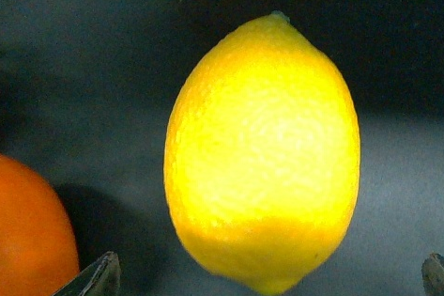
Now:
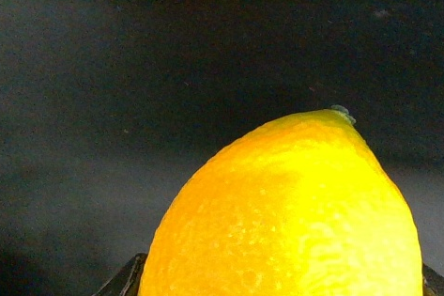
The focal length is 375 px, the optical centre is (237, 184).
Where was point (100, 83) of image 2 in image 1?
[164, 55]
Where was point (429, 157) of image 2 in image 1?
[430, 107]
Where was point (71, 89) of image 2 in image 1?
[141, 61]
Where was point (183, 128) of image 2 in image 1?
hidden
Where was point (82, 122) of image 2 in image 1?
[148, 86]
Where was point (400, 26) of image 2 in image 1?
[405, 4]
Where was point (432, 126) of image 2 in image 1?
[432, 82]
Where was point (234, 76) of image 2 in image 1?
hidden
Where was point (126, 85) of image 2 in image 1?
[183, 57]
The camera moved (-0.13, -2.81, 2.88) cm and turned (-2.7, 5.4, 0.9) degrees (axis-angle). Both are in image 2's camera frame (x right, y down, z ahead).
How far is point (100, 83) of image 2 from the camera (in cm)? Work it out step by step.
In image 1: (164, 55)
Lens distortion: small
With the camera's turn undone = (164, 55) rotated by (2.7, -5.4, -0.9) degrees = (123, 33)
Shift in y = 33 - 83 = -50 px
Pixels from centre = 33 - 184 = -151 px
Depth = (focal length * move down - pixels from centre * move ahead) / shift = (375 * (-2.81) - (-151) * 2.88) / (-50) = (-1053.75 - (-434.88)) / (-50) = -618.87 / (-50) = 12.4 cm
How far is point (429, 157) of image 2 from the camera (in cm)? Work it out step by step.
In image 1: (430, 107)
Lens distortion: small
With the camera's turn undone = (430, 107) rotated by (2.7, -5.4, -0.9) degrees = (388, 89)
Shift in y = 89 - 157 = -68 px
Pixels from centre = 89 - 184 = -95 px
Depth = (focal length * move down - pixels from centre * move ahead) / shift = (375 * (-2.81) - (-95) * 2.88) / (-68) = (-1053.75 - (-273.6)) / (-68) = -780.15 / (-68) = 11.5 cm
